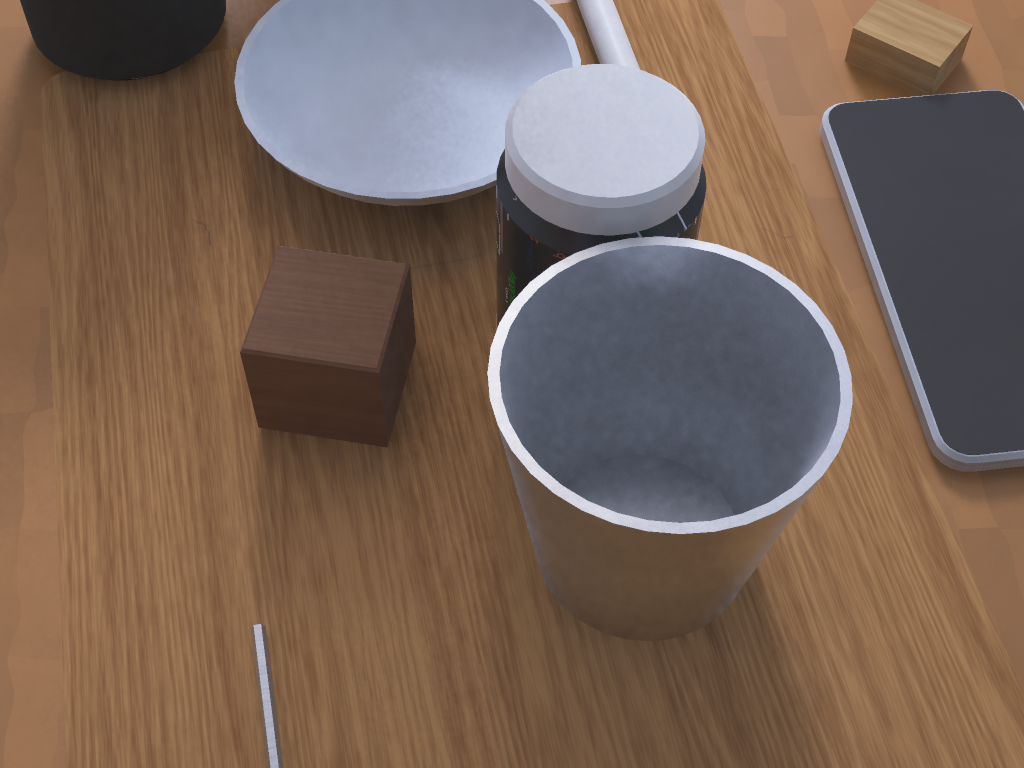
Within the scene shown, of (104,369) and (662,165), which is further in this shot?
(104,369)

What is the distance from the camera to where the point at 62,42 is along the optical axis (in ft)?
1.75

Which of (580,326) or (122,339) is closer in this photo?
(580,326)

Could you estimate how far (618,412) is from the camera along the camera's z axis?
1.434 ft

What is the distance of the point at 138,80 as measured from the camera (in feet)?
1.81

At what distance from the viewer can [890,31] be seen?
54.7 centimetres

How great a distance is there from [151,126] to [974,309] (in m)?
0.30

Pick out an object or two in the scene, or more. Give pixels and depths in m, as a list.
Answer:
- phone [944, 257]: 0.494 m
- cube [330, 345]: 0.428 m

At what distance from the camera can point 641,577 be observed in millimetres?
371

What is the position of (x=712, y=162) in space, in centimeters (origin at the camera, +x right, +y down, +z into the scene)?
(7.3, -8.1, 53.0)

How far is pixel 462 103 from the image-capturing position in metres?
0.54

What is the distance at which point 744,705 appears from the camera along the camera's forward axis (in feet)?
1.34

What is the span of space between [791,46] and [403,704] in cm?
30.6

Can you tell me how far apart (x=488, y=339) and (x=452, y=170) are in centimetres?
7.4

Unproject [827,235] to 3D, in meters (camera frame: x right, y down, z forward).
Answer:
(0.111, -0.052, 0.510)

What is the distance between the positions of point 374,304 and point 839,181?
0.607ft

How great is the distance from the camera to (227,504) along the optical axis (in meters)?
0.45

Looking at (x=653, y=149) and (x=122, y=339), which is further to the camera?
(x=122, y=339)
